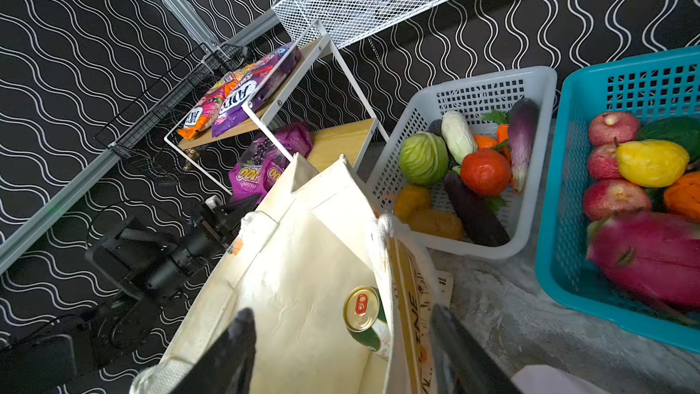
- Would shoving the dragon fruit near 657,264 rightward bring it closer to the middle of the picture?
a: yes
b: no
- b
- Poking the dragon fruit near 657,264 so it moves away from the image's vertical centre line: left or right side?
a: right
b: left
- b
